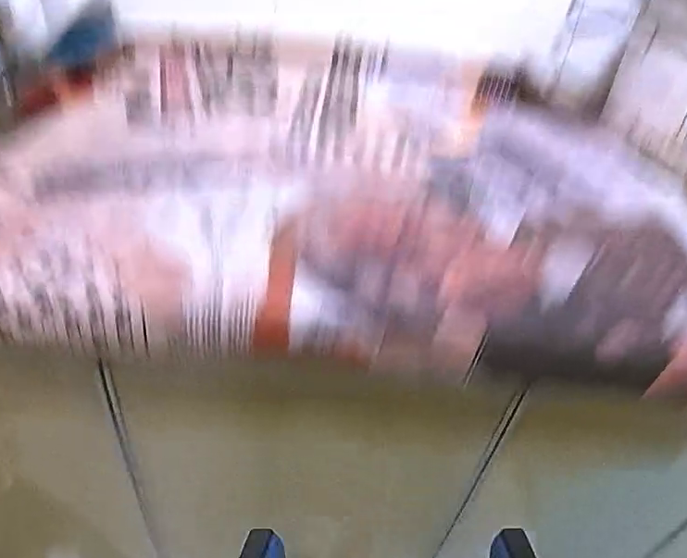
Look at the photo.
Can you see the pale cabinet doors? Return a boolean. true
